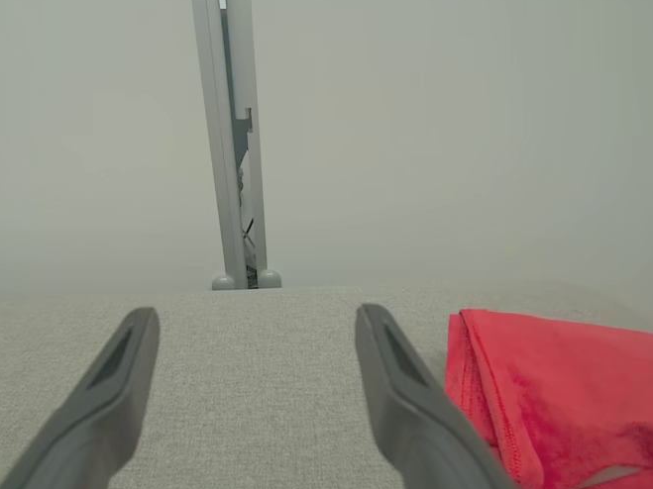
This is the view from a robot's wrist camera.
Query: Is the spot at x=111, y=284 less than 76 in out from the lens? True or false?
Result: true
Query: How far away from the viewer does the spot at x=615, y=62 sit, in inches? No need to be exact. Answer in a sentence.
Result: In camera coordinates, the spot at x=615, y=62 has a depth of 29 in.
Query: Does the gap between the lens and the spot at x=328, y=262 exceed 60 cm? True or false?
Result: true
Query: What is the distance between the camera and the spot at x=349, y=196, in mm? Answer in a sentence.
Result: The camera sees the spot at x=349, y=196 at a depth of 772 mm.
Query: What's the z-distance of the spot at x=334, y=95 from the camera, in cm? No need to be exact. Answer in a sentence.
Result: From the lens, the spot at x=334, y=95 is about 72 cm away.
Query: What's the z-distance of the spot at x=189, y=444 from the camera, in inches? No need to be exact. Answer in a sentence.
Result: The camera is separated from the spot at x=189, y=444 by 11 in.
